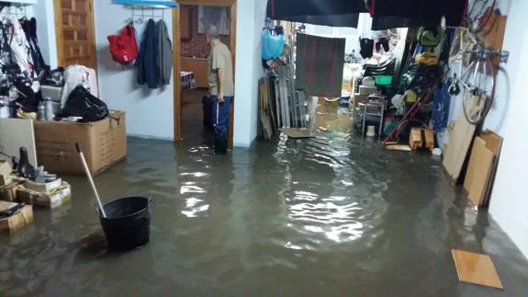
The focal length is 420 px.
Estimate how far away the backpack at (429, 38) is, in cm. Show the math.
Edge pixels: (417, 36), (441, 36)
Actual size ≈ 33.8 cm
Size in the image = 441 - 417 = 24 px
Depth = focal length * actual size / size in the image = 420 * 33.8 / 24 = 591.5 cm
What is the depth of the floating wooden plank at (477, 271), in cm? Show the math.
Edge pixels: (451, 250), (503, 288)
Actual size ≈ 44.3 cm
Size in the image = sqrt((503 - 451)^2 + (288 - 250)^2) = 64 px
Depth = focal length * actual size / size in the image = 420 * 44.3 / 64 = 290.7 cm
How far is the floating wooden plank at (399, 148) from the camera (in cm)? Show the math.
Edge pixels: (385, 146), (411, 149)
Actual size ≈ 36.7 cm
Size in the image = sqrt((411 - 385)^2 + (149 - 146)^2) = 26 px
Depth = focal length * actual size / size in the image = 420 * 36.7 / 26 = 592.8 cm
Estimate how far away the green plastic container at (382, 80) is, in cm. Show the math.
Edge pixels: (374, 79), (393, 79)
Actual size ≈ 29.7 cm
Size in the image = 393 - 374 = 19 px
Depth = focal length * actual size / size in the image = 420 * 29.7 / 19 = 656.5 cm
